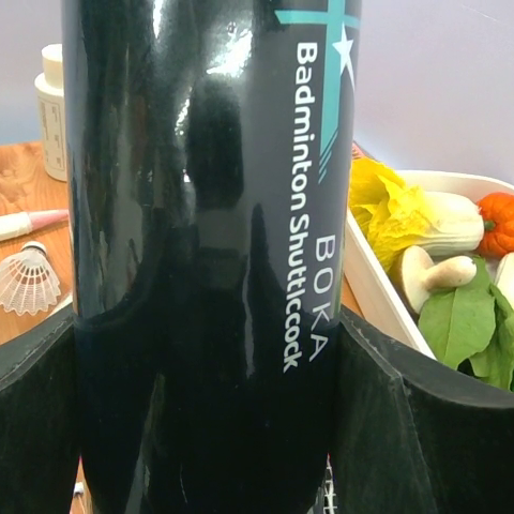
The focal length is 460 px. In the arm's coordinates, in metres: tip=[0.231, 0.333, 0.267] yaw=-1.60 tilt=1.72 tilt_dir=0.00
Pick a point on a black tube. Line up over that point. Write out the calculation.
Black tube: at (209, 82)
Spot straight below the gripper: below the picture
Gap right in the picture: about -0.004 m
Gap up in the picture: about -0.021 m (measured parallel to the ground, though from here the point appears above the landing spot)
Picture right, in the arm's axes = (cos(yaw), sin(yaw)) = (cos(-1.60), sin(-1.60)) = (-0.029, -1.000)
Picture up, in the arm's axes = (-sin(yaw), cos(yaw)) = (1.000, -0.029)
Move = gap right * picture right + gap up * picture up = -0.004 * (-0.029, -1.000) + (-0.021) * (1.000, -0.029) = (-0.021, 0.005) m
Target = tip + move = (0.231, 0.333) + (-0.021, 0.005) = (0.210, 0.338) m
Length of the move = sqrt((-0.021)^2 + 0.005^2) = 0.022 m
Lined up to begin with (within 0.02 m)? 0.022 >= 0.02, so no
